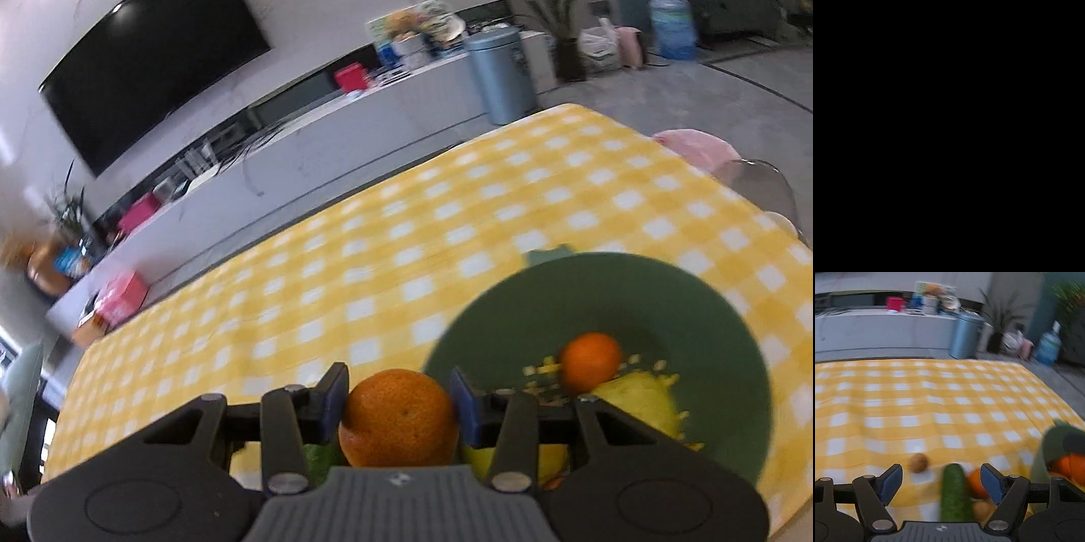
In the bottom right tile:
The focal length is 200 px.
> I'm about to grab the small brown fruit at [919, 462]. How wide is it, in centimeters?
About 2.9 cm.
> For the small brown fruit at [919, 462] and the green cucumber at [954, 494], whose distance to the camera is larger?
The small brown fruit.
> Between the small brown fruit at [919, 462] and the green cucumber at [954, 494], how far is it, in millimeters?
About 67 mm.
